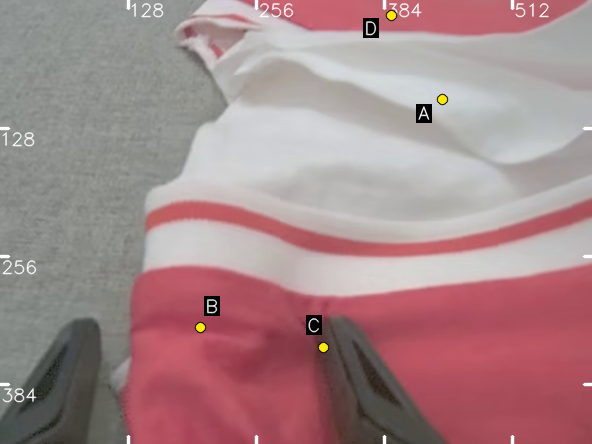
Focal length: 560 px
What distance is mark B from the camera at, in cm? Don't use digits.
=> ten centimetres
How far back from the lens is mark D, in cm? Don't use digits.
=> twenty-two centimetres
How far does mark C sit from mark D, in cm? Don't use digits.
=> fifteen centimetres
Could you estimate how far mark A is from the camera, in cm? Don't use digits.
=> fourteen centimetres
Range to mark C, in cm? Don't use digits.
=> ten centimetres
